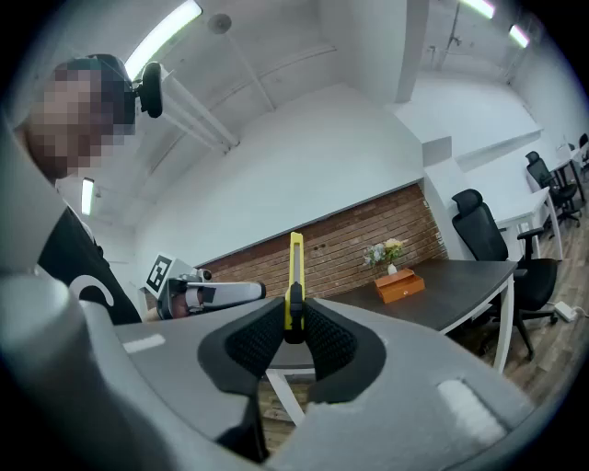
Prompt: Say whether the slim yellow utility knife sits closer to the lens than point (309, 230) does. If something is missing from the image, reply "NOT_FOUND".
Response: yes

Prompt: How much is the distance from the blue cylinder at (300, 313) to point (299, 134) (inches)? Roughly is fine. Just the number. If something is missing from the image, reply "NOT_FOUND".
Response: NOT_FOUND

